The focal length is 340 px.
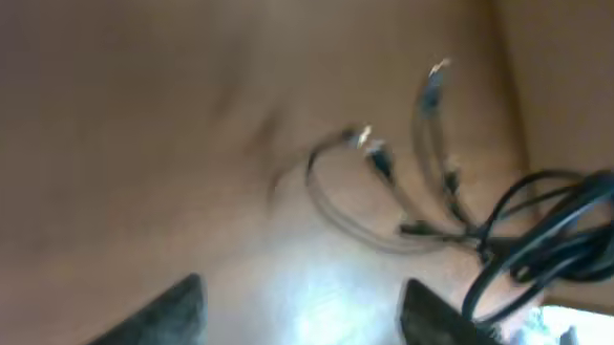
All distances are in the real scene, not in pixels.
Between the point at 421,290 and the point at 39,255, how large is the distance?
0.865 ft

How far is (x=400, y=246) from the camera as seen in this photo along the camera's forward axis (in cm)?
47.8

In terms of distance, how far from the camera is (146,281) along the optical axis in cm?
27.4

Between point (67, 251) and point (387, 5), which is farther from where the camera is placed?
point (387, 5)

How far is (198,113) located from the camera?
12.48 inches

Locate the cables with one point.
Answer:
[560,232]

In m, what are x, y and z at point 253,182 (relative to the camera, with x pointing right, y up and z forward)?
(-0.054, -0.011, 0.345)

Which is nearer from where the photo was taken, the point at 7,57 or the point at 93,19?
the point at 7,57

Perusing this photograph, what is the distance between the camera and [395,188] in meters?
0.483

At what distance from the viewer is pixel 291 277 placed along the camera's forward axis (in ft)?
1.182

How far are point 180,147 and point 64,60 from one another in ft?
0.344

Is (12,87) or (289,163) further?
(289,163)

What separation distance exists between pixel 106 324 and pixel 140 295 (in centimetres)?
2.9

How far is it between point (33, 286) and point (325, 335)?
0.277 metres

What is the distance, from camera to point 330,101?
0.423 meters

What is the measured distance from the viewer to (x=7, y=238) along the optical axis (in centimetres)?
22.6

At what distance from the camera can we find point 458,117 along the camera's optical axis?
61.6cm

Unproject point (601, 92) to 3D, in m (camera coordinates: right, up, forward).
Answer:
(0.636, 0.172, 0.723)
